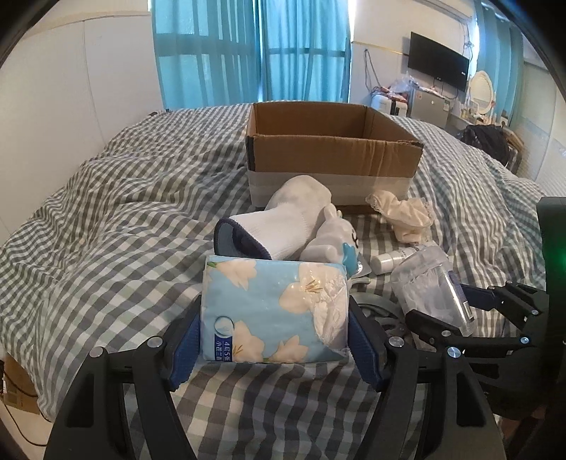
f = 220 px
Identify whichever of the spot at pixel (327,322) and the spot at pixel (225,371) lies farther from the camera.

That would be the spot at pixel (225,371).

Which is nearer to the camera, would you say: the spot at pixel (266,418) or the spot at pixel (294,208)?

It's the spot at pixel (266,418).

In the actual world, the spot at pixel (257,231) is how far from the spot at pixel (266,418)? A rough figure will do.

About 130 mm apart.

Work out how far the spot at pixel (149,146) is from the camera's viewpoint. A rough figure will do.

It's 430 mm away.

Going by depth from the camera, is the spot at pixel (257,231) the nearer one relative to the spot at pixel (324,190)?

Yes

